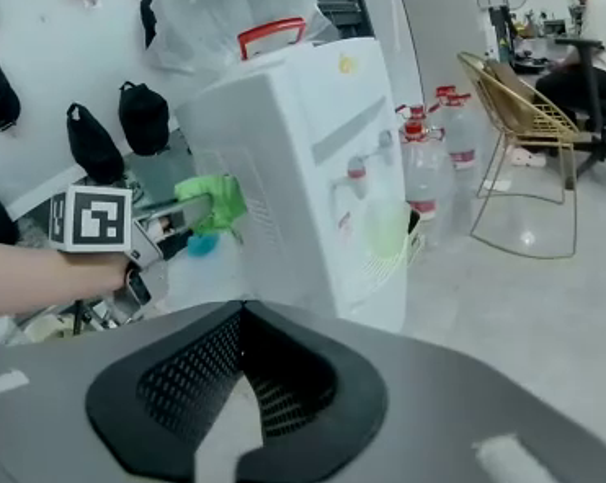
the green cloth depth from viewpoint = 33 centimetres
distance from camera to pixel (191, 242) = 78 centimetres
